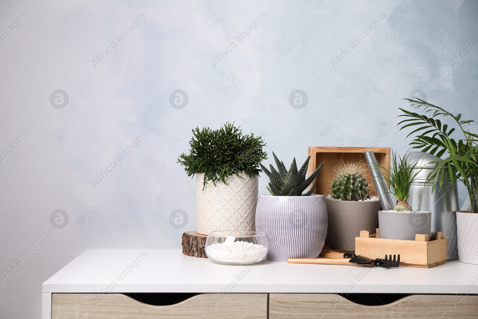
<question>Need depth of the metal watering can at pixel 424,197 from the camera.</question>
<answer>Maybe 99.6 cm.</answer>
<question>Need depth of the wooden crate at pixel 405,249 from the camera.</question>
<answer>Maybe 93.3 cm.</answer>
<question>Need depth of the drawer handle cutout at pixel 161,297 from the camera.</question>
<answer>Maybe 94.1 cm.</answer>
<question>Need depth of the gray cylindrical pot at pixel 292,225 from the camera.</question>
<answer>Maybe 95.3 cm.</answer>
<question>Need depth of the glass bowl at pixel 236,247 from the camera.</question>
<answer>Maybe 92.5 cm.</answer>
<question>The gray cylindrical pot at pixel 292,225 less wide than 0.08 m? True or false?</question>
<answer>false</answer>
